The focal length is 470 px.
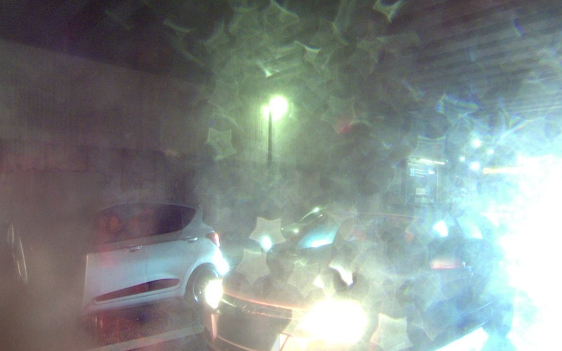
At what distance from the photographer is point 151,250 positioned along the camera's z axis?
5.62m

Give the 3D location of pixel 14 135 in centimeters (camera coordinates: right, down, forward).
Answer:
(-607, -90, 1003)

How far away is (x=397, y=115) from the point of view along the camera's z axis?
2357 centimetres

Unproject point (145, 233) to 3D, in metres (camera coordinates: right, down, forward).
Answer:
(-1.67, 0.69, 5.63)

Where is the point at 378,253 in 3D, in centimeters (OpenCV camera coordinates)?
(103, 80, 518)

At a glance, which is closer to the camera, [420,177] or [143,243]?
[143,243]

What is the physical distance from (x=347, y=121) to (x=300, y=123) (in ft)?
11.0

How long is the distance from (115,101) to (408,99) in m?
11.9

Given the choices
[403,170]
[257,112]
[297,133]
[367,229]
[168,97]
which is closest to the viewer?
[367,229]

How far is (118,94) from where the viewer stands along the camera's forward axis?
478 inches

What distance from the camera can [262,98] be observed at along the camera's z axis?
1655 centimetres

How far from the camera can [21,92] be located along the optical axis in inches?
399

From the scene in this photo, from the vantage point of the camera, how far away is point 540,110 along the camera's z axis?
22.2 metres

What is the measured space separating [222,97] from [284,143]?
3343mm

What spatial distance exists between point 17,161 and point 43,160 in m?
0.59

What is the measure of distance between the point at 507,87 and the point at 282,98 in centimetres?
791

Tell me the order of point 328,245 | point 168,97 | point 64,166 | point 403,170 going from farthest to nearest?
point 403,170 > point 168,97 > point 64,166 > point 328,245

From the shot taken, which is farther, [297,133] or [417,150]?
[417,150]

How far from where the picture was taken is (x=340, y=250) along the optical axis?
19.2ft

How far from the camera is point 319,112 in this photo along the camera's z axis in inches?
756

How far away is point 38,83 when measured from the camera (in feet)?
34.4

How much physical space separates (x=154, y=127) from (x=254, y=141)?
4.14 metres

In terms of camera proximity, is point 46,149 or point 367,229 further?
point 46,149
